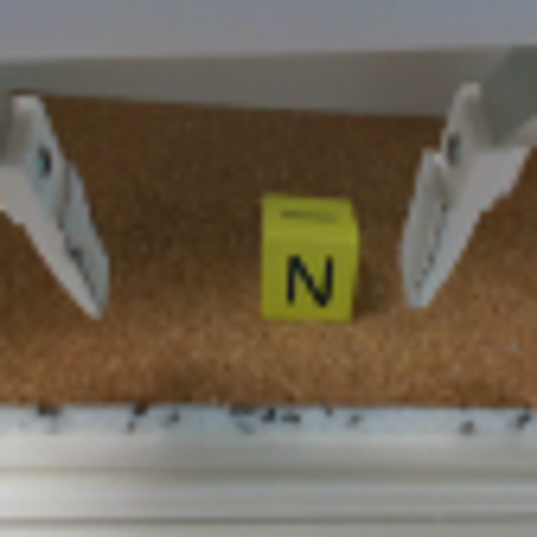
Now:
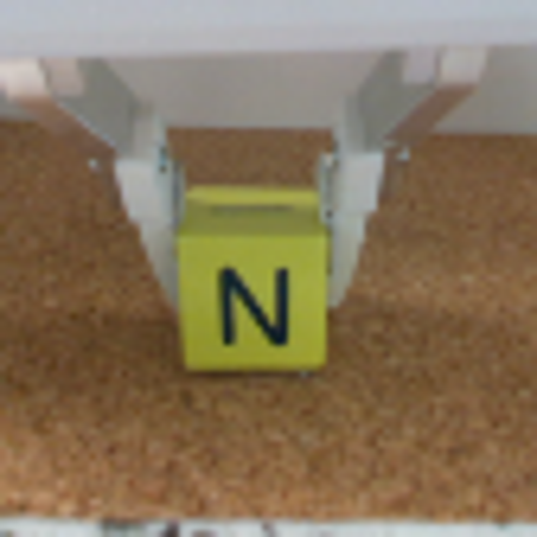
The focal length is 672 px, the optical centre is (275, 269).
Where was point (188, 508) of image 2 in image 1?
[281, 399]
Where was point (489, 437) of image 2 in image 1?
[454, 359]
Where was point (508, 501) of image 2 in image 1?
[466, 395]
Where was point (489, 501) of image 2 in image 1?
[455, 395]
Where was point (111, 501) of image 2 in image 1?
[235, 396]
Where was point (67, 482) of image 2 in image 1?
[208, 385]
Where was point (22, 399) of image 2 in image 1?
[160, 335]
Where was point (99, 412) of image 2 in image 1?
[212, 344]
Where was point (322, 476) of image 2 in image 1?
[358, 382]
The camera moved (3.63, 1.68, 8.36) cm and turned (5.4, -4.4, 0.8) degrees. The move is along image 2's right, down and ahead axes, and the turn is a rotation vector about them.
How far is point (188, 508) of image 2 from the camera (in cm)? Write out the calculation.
Same point in image 1: (281, 399)
Lens distortion: small
Corrected for the turn = (281, 399) rotated by (-5.4, 4.4, -0.8) degrees = (336, 466)
Disparity in x = 336 - 188 = 148 px
Pixels from centre = 336 - 275 = 61 px
Depth = (focal length * move right - pixels from centre * move ahead) / disparity = (672 * 3.63 - 61 * 8.36) / 148 = (2439.36 - 509.96) / 148 = 1929.4 / 148 = 13.0 cm
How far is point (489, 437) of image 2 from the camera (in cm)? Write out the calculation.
Same point in image 1: (454, 359)
Lens distortion: small
Corrected for the turn = (454, 359) rotated by (-5.4, 4.4, -0.8) degrees = (516, 425)
Disparity in x = 516 - 489 = 27 px
Pixels from centre = 516 - 275 = 241 px
Depth = (focal length * move right - pixels from centre * move ahead) / disparity = (672 * 3.63 - 241 * 8.36) / 27 = (2439.36 - 2014.76) / 27 = 424.6 / 27 = 15.7 cm
